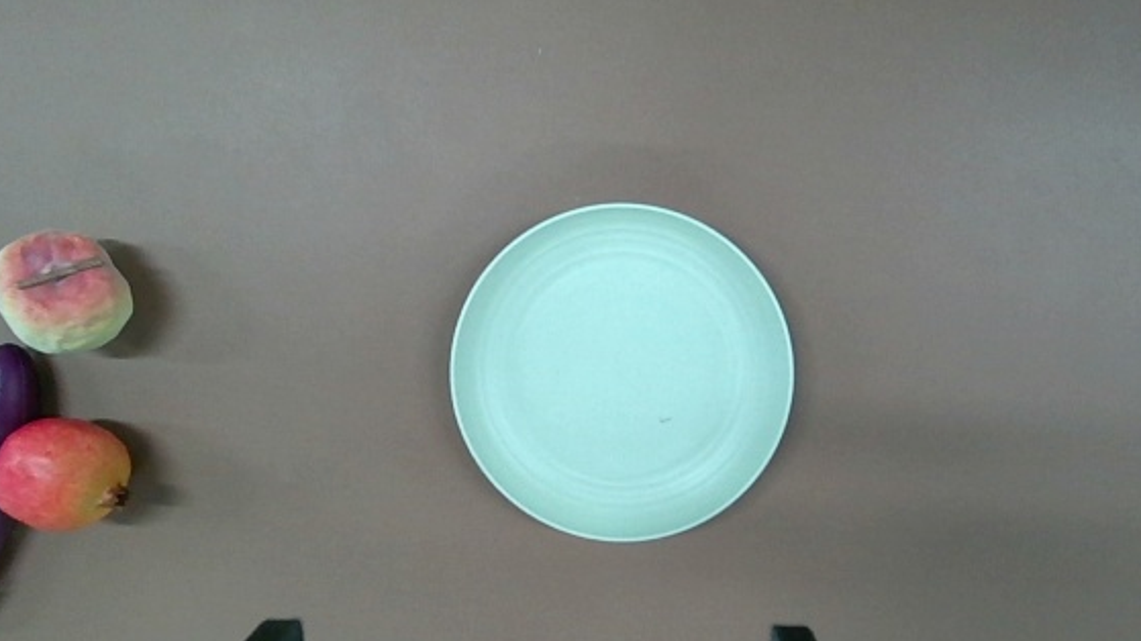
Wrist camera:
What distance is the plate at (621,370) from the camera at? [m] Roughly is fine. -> Around 0.54 meters.
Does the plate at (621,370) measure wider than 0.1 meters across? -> yes
